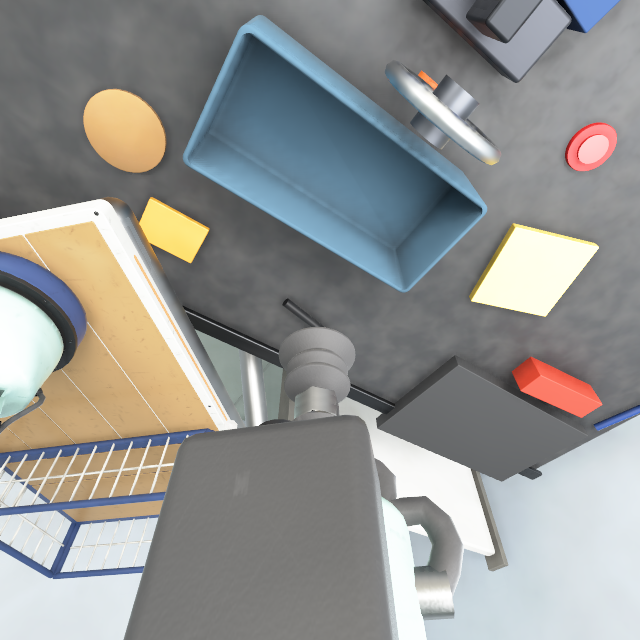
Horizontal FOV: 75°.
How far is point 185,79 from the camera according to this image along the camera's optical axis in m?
0.491

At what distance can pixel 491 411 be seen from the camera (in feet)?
2.796

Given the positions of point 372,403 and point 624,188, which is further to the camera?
point 372,403

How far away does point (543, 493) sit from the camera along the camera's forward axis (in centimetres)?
162.6

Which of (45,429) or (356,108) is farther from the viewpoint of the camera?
(45,429)

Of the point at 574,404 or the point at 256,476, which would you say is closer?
the point at 256,476

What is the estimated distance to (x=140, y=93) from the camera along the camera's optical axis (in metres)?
0.501

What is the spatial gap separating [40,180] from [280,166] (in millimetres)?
334

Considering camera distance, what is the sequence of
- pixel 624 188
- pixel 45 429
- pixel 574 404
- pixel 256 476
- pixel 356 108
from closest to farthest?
1. pixel 256 476
2. pixel 356 108
3. pixel 624 188
4. pixel 45 429
5. pixel 574 404

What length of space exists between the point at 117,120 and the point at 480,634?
2.014 metres

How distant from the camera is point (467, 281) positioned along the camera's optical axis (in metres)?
0.677

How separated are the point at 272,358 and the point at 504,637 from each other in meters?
1.525

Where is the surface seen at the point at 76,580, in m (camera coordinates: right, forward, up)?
(-0.848, 1.441, -0.907)

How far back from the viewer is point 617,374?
0.819 metres

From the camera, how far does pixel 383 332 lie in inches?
29.52

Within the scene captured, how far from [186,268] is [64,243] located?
20.4 centimetres

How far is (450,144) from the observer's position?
538 millimetres

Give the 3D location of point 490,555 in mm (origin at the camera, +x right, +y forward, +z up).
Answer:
(631, 1532, -872)

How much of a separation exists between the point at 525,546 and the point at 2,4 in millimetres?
2020

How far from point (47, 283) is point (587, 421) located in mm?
1046

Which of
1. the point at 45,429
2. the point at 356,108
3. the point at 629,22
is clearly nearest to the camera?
the point at 356,108

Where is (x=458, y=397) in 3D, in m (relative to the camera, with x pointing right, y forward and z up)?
(0.276, 0.824, -0.154)

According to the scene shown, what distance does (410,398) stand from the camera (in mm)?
841
